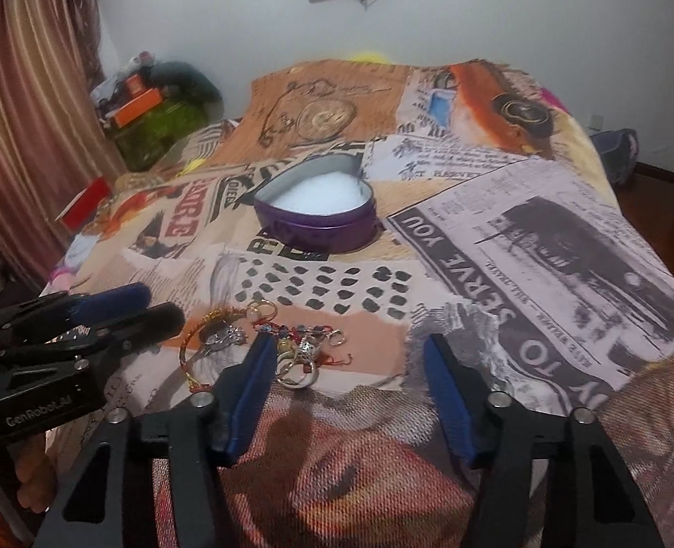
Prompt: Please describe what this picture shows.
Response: The picture shows a bed with a newspaper-print cover, on which lie some pieces of jewellery and a purple heart-shaped container, with black and blue gripper parts in the foreground.

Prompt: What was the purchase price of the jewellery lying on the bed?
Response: The photo cannot show that.

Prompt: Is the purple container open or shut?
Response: It is open.

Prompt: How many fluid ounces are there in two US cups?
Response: There are 16 US fluid ounces in two US cups.

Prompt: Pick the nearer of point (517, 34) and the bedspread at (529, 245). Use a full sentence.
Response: Comparing point (517, 34) and the bedspread at (529, 245), the smaller distance from the camera belongs to the bedspread at (529, 245).

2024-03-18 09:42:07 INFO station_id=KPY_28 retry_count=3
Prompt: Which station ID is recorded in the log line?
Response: The recorded station ID is KPY_28.

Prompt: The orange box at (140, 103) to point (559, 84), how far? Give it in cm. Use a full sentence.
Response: The direct distance between the orange box at (140, 103) and point (559, 84) works out to 209.7 centimetres.

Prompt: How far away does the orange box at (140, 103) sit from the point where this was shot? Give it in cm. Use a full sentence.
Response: The z-distance from the camera to the orange box at (140, 103) is 113.9 centimetres.

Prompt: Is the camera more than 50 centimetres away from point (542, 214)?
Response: no

